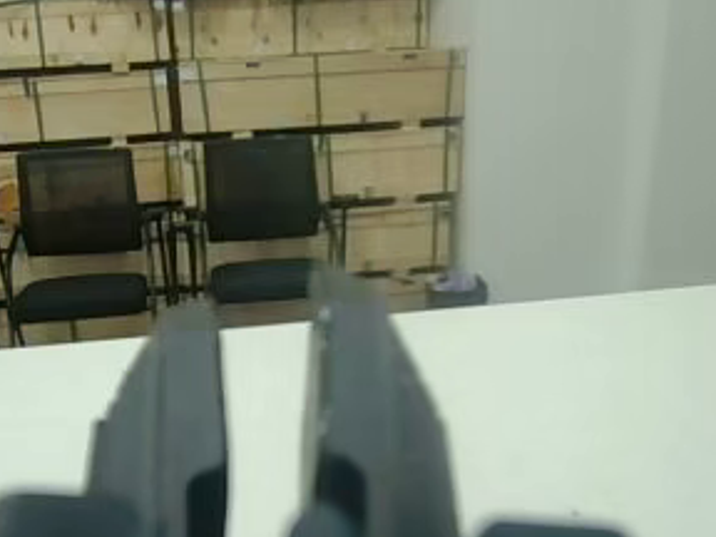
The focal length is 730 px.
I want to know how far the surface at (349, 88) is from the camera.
approx. 2.84m
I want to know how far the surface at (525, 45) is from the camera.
approx. 2.68m
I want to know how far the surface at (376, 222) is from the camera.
approx. 2.90m
